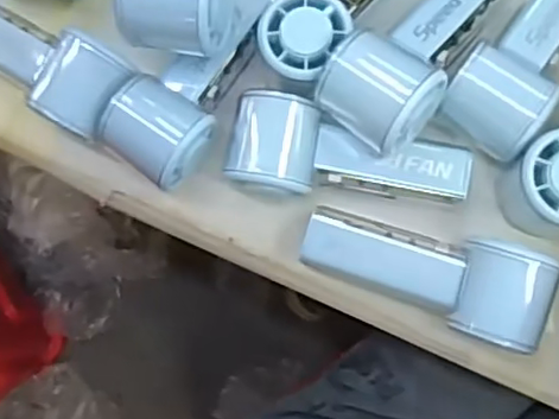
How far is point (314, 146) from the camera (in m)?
0.436
